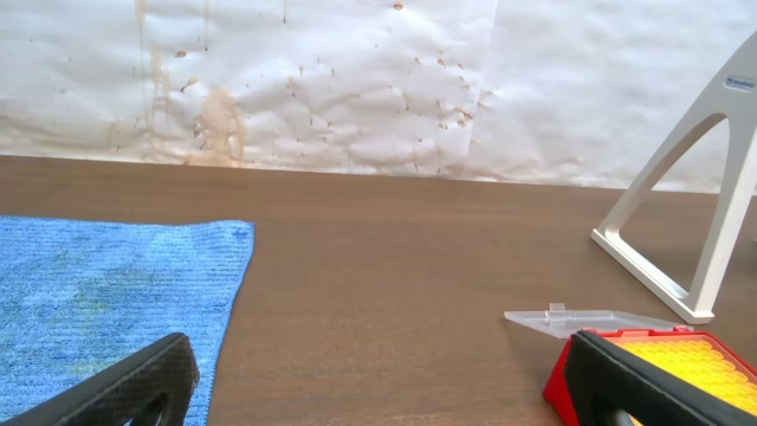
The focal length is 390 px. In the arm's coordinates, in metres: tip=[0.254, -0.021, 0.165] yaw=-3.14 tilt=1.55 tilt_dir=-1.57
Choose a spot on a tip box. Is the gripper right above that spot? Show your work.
Tip box: pixel (693, 354)
Going straight down, the gripper lands: below the image
Gap right in the image ≈ 0.238 m
Gap up in the image ≈ 0.141 m
Image right, in the arm's axes = (cos(yaw), sin(yaw)) = (cos(-3.14), sin(-3.14)) = (-1.000, -0.002)
Image up, in the arm's axes = (-sin(yaw), cos(yaw)) = (0.002, -1.000)
Move = gap right * image right + gap up * image up = 0.238 * (-1.000, -0.002) + 0.141 * (0.002, -1.000) = (-0.238, -0.141) m
Goal = tip + move = (0.254, -0.021) + (-0.238, -0.141) = (0.016, -0.162) m
Length of the move = sqrt((-0.238)^2 + (-0.141)^2) = 0.277 m
Lined up (within 0.02 m)? 0.277 >= 0.02, so no
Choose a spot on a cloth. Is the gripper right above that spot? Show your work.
Cloth: pixel (107, 295)
Going straight down, the gripper lands: below the image
Gap right in the image ≈ -0.220 m
Gap up in the image ≈ 0.173 m
Image right, in the arm's axes = (cos(yaw), sin(yaw)) = (cos(-3.14), sin(-3.14)) = (-1.000, -0.002)
Image up, in the arm's axes = (-sin(yaw), cos(yaw)) = (0.002, -1.000)
Move = gap right * image right + gap up * image up = -0.220 * (-1.000, -0.002) + 0.173 * (0.002, -1.000) = (0.220, -0.173) m
Goal = tip + move = (0.254, -0.021) + (0.220, -0.173) = (0.474, -0.194) m
Length of the move = sqrt(0.220^2 + (-0.173)^2) = 0.280 m
Lined up (within 0.02 m)? 0.280 >= 0.02, so no
